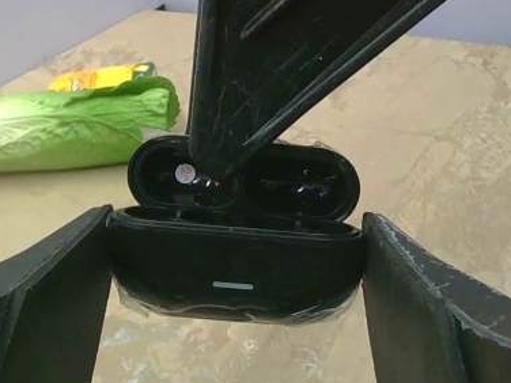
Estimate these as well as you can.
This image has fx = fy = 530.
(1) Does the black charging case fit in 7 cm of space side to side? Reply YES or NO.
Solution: YES.
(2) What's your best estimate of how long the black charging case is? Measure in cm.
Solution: About 6.2 cm.
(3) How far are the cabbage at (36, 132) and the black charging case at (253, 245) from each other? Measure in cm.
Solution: About 42.8 cm.
